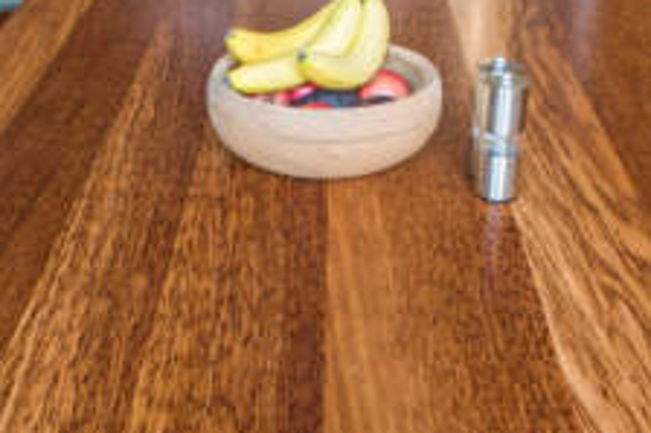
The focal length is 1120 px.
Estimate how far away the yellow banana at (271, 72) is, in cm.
115.9
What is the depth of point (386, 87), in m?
1.184
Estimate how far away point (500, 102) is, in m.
1.070
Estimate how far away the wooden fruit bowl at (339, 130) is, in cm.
112.6
